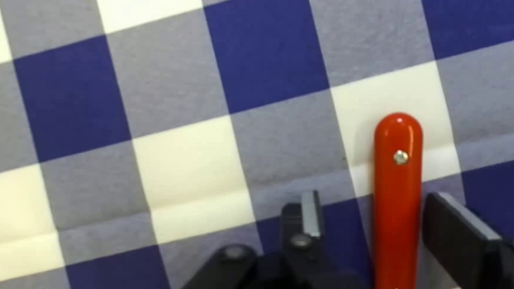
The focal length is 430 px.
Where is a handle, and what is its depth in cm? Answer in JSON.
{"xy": [399, 135], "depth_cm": 15.6}
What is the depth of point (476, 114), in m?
0.163
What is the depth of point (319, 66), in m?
0.167
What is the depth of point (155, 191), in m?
0.174
